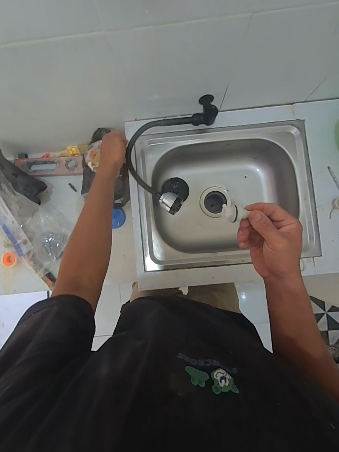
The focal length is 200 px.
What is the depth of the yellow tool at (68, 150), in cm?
72.2
